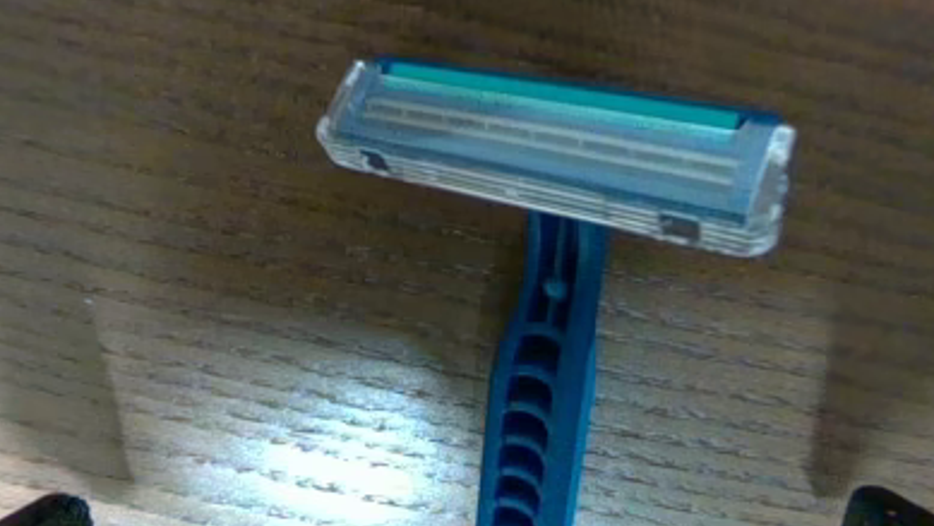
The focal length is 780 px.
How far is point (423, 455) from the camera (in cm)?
10.2
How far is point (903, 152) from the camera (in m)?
0.087
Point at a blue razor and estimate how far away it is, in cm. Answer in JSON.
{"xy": [651, 166], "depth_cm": 6.7}
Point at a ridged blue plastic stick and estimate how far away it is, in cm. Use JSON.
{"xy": [546, 361], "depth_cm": 9.3}
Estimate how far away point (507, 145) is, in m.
0.072
